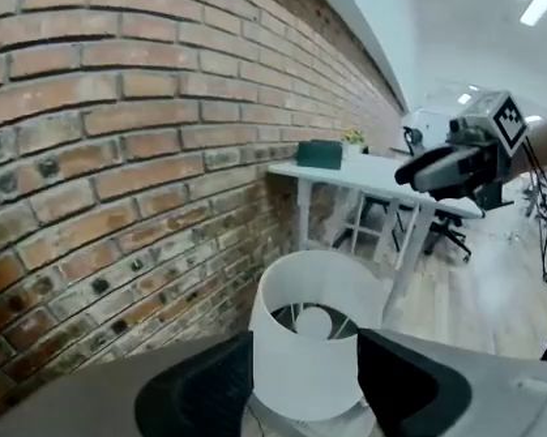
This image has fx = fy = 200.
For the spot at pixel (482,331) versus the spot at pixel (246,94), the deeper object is the spot at pixel (482,331).
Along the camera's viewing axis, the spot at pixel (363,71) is 108 cm out.
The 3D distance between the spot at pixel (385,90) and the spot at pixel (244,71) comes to 186 cm.
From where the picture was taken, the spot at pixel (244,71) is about 48 cm away.
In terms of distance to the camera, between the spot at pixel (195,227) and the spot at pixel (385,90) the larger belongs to the spot at pixel (385,90).
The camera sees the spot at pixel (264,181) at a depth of 66 cm.
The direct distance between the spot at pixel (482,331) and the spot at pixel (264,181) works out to 151 cm.
